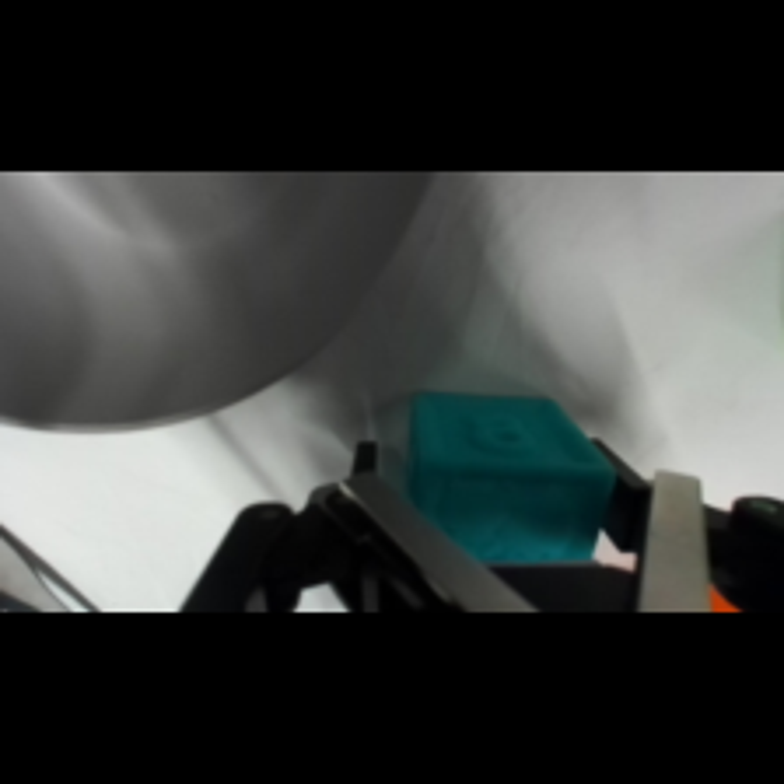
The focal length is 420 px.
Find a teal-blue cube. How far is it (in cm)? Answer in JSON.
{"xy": [509, 481], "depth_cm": 11.6}
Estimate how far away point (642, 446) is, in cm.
17.4
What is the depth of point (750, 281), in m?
0.150
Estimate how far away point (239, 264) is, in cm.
13.9
